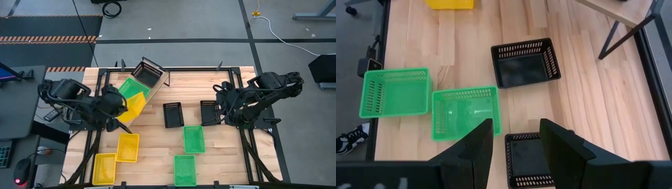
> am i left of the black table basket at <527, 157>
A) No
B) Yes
B
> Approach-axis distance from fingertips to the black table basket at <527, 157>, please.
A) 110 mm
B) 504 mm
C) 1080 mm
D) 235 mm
D
